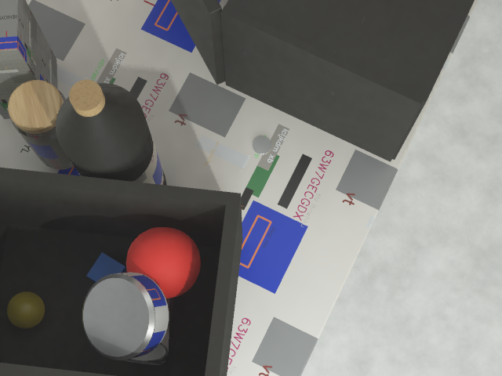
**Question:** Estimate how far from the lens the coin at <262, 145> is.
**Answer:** That's 43.0 inches.

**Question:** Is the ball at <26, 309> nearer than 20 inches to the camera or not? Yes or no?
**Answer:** no

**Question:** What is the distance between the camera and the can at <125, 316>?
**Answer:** 33.3 inches or so.

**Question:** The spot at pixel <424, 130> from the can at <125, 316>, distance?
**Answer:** approx 41.1 inches

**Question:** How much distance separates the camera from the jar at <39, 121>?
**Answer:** Around 37.2 inches.

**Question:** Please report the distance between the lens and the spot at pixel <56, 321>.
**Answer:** Depth: 40.6 inches.

